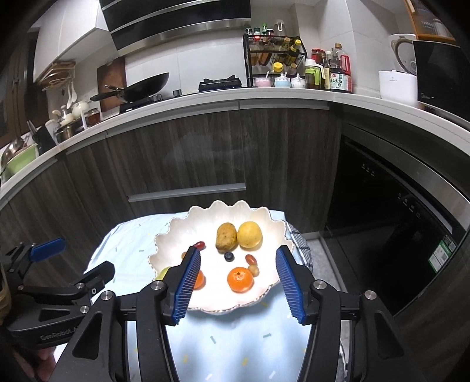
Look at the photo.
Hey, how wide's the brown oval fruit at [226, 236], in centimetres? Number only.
4.5
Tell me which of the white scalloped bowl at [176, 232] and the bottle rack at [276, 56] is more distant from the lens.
bottle rack
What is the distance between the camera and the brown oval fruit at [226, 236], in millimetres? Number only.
389
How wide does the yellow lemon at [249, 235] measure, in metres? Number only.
0.054
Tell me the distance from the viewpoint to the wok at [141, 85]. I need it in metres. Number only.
0.651
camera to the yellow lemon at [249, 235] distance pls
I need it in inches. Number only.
14.6
